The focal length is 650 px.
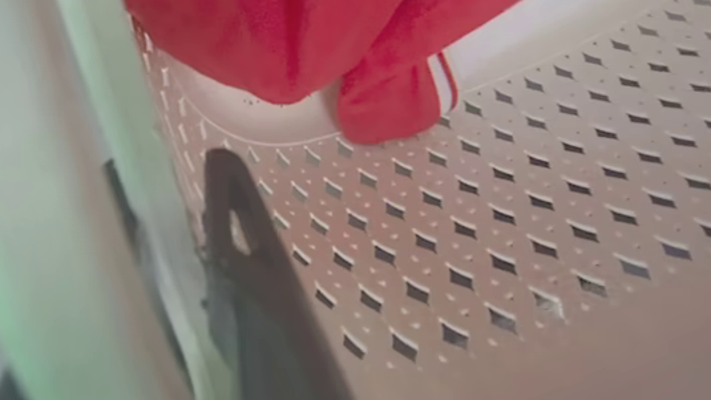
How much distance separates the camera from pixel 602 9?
311 millimetres

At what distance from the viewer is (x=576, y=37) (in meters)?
0.310

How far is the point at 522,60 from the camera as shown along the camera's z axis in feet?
1.003

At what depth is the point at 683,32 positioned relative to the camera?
11.96 inches

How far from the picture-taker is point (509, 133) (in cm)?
27.9

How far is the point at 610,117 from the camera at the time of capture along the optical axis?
0.917ft
